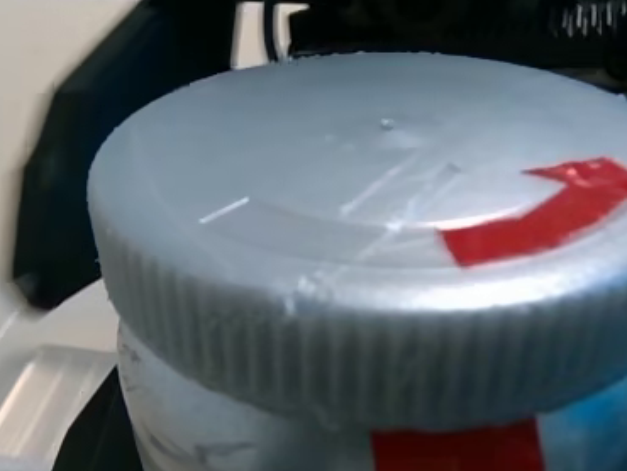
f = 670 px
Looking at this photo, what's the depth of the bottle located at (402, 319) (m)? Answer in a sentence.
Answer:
The depth of the bottle located at (402, 319) is 0.050 metres.
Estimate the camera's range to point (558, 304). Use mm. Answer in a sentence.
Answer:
The range from the camera to point (558, 304) is 52 millimetres.
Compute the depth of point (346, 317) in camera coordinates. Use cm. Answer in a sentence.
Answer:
The z-distance from the camera to point (346, 317) is 5.1 centimetres.
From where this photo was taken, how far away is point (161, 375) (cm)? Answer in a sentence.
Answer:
The depth of point (161, 375) is 6.4 centimetres.
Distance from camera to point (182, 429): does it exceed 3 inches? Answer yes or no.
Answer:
No
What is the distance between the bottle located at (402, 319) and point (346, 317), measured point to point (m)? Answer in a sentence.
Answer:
The segment joining the bottle located at (402, 319) and point (346, 317) has a length of 0.004 metres.
